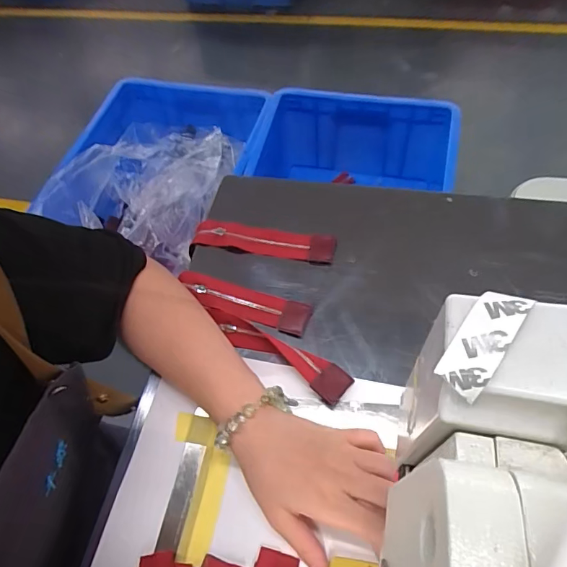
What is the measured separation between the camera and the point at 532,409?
0.437ft

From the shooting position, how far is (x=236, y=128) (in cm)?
98.1

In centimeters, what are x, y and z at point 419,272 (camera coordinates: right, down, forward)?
(13.8, -1.1, 44.1)

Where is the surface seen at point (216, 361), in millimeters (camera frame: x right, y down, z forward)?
(-55, 64, 355)

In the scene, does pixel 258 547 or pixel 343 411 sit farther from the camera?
pixel 343 411

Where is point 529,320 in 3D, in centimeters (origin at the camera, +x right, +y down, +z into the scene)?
(7.9, 1.2, 14.1)

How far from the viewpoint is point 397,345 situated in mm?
407

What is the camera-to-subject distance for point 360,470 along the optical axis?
1.029 ft

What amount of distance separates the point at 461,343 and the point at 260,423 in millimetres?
222

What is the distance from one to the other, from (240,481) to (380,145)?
769 millimetres

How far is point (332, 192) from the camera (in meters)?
0.504

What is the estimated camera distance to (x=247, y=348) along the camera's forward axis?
1.372 ft

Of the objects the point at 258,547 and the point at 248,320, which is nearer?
the point at 258,547

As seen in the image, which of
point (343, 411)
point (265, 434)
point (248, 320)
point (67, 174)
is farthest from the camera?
point (67, 174)

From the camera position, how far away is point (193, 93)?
957 mm

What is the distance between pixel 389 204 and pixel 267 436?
287mm

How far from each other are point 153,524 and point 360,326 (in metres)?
0.247

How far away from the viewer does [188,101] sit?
975 millimetres

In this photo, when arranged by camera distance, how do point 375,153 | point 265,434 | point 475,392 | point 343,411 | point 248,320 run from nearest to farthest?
point 475,392, point 265,434, point 343,411, point 248,320, point 375,153

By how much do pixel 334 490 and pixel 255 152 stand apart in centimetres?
83.5

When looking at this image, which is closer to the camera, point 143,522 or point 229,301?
point 143,522

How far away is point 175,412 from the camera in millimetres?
394

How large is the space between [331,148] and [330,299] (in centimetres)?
60.7
